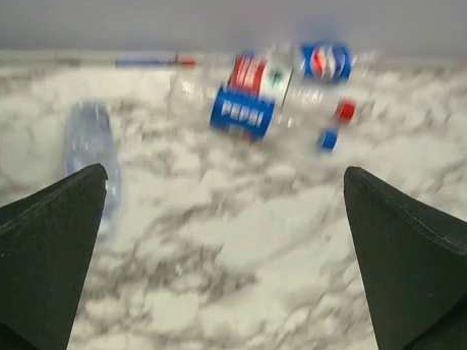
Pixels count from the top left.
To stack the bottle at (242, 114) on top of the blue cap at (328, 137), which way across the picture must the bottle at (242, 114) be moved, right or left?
Right
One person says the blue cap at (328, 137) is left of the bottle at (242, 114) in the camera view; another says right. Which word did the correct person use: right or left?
Right
